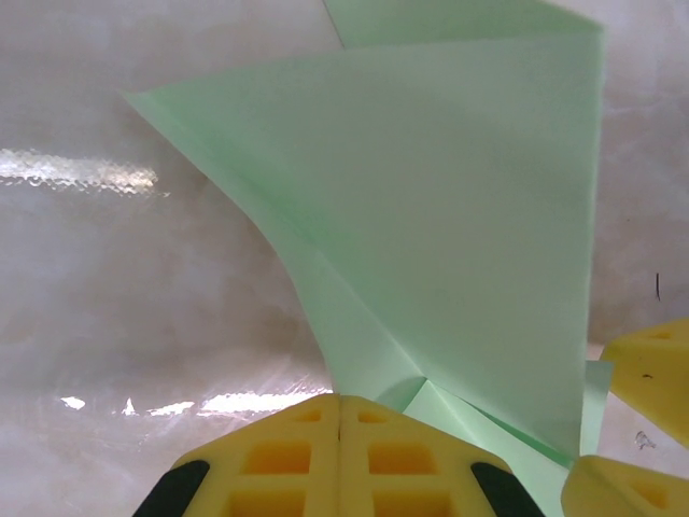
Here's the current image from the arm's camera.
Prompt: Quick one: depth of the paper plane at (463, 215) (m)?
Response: 0.123 m

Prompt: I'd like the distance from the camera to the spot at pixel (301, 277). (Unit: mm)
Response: 114 mm

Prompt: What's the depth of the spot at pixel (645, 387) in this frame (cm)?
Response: 11.5 cm

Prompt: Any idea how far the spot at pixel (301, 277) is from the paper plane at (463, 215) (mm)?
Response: 50 mm

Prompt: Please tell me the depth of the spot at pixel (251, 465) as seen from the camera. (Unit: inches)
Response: 2.7 in

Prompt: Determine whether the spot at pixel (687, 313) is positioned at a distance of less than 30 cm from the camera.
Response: yep

